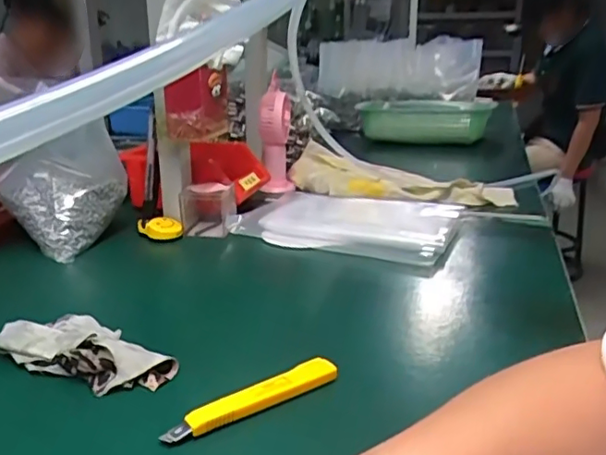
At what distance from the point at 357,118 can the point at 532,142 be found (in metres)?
0.924

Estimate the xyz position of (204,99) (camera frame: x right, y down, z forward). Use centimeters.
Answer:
(-11.1, -14.4, 65.0)

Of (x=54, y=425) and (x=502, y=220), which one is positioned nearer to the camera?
(x=54, y=425)

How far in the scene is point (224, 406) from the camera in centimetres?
37.5

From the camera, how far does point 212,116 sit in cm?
66.2

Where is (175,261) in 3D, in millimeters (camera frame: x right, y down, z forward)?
(-146, 38, 657)

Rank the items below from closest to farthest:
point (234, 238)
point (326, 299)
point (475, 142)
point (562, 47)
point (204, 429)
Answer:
point (204, 429), point (326, 299), point (234, 238), point (475, 142), point (562, 47)

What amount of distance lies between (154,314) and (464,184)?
17.71 inches

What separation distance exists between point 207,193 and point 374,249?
0.209 metres

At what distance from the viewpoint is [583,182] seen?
2.112 m

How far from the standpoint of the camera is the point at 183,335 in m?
0.559

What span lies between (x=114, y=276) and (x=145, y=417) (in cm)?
29.2

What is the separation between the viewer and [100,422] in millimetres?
372

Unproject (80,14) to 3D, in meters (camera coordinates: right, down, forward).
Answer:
(-0.446, -0.428, 1.147)

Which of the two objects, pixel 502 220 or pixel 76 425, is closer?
pixel 76 425

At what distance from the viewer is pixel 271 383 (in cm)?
39.3

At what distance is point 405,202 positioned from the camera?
0.752 metres

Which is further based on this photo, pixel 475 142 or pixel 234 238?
pixel 475 142

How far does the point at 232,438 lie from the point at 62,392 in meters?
0.135

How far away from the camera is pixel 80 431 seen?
36.6 cm

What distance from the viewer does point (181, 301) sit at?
590mm

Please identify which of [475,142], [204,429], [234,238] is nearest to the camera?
[204,429]

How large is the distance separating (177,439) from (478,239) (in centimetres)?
44.8
